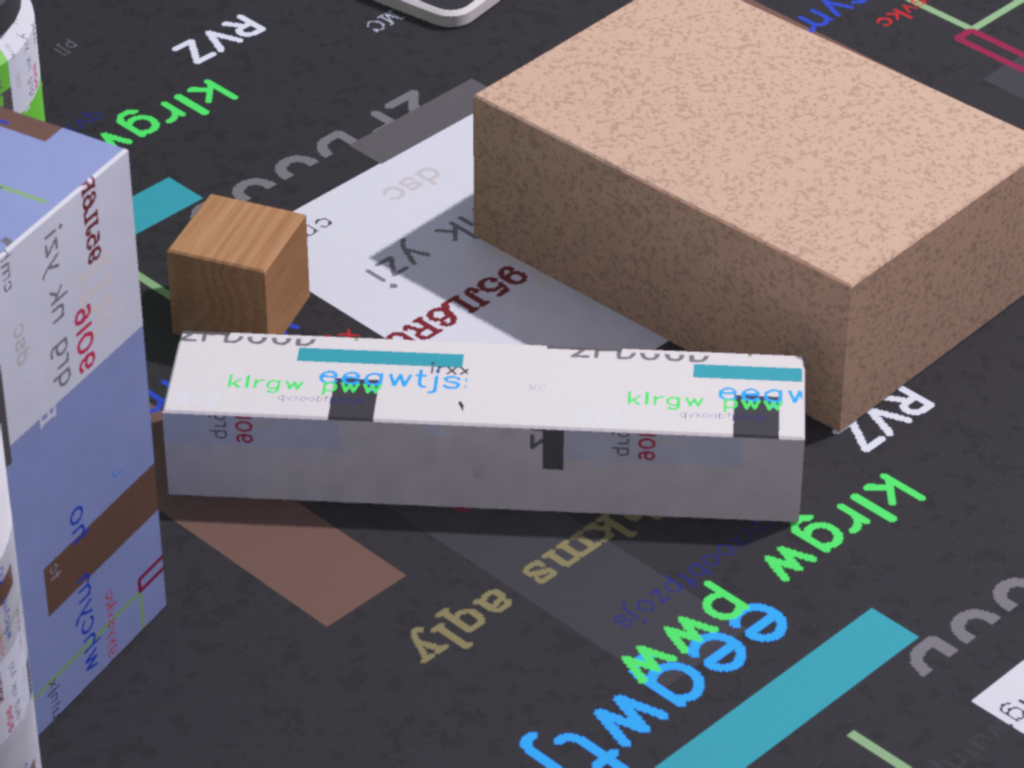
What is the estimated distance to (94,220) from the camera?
965 millimetres

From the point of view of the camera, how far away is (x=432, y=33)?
53.08 inches

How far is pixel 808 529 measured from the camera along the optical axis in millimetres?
1108

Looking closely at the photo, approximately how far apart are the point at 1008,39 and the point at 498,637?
16.04 inches

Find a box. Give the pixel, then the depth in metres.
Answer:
(486, 426), 1.094 metres

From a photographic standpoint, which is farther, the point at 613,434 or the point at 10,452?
the point at 613,434

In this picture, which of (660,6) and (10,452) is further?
(660,6)

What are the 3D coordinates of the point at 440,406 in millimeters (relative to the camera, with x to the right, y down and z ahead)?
(-23, 7, 1101)

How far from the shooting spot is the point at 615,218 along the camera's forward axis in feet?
3.860

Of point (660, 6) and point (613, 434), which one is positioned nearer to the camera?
point (613, 434)

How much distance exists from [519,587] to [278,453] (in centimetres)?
9.2

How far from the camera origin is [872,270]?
3.663ft

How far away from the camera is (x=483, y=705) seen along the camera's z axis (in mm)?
1042

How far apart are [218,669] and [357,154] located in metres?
0.288

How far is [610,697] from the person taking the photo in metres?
1.045

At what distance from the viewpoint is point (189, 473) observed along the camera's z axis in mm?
1115

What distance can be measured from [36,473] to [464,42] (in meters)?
0.415

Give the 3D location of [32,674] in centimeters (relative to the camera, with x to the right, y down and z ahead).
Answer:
(-14.4, 8.7, 101.5)
